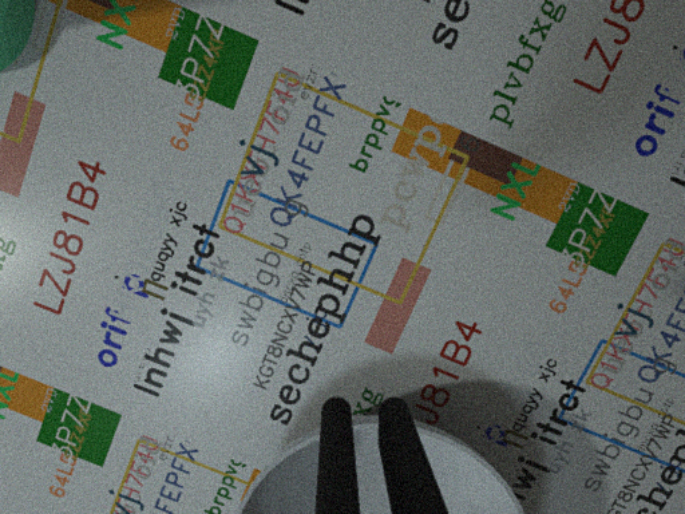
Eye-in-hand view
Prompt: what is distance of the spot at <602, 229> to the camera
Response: 23.2 centimeters.

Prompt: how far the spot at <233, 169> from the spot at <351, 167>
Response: 7.6 centimeters.

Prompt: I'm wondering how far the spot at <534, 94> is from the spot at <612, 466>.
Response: 26.0 centimeters.

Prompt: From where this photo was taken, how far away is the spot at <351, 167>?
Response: 23.0 centimeters.

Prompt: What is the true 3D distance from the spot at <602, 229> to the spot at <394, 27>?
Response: 18.4 centimeters.

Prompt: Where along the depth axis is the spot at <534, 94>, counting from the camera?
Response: 22.2 centimeters.

